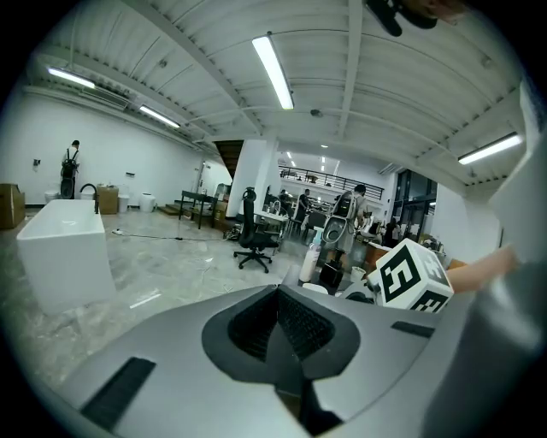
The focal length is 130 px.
point (201, 299) camera depth: 1.0 meters
point (218, 115) camera depth: 2.5 meters
point (265, 275) camera depth: 1.8 meters
point (192, 137) camera depth: 3.7 meters
point (181, 301) camera depth: 0.9 meters
point (197, 275) camera depth: 1.3 meters
dist point (378, 298) to point (192, 137): 5.6 meters
